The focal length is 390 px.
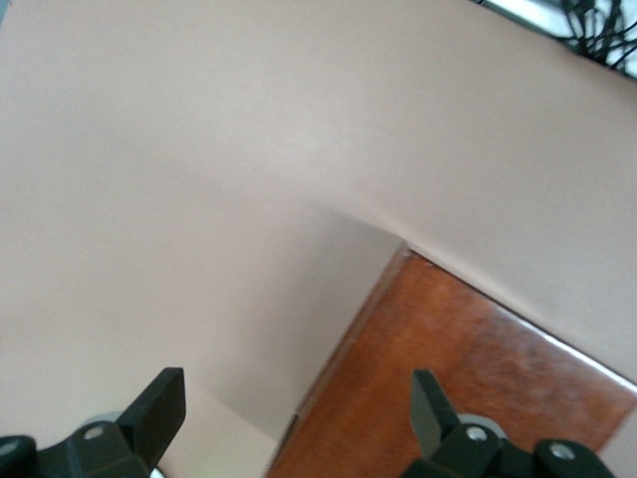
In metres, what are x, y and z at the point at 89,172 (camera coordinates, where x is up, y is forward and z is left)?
(0.129, 0.698, 0.424)

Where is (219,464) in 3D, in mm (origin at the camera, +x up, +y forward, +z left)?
(-394, 681, 182)

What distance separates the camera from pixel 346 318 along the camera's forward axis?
624mm

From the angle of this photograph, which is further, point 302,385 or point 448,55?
point 302,385

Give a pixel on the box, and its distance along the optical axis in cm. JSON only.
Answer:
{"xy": [468, 369], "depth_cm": 38.8}

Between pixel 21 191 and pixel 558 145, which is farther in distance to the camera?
pixel 21 191

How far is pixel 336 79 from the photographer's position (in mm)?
607

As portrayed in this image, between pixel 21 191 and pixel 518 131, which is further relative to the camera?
pixel 21 191

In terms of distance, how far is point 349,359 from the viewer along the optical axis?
41.0cm

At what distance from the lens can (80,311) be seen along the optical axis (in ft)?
2.351

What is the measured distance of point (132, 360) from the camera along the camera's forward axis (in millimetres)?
702

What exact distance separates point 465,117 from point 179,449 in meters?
0.745

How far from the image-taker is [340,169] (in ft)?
2.014

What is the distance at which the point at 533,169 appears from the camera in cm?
56.2

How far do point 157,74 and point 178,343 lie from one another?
0.471 metres

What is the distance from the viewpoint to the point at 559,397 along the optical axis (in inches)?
14.68

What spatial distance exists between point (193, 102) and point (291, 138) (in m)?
0.185

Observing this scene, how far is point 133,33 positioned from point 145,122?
15.7 centimetres
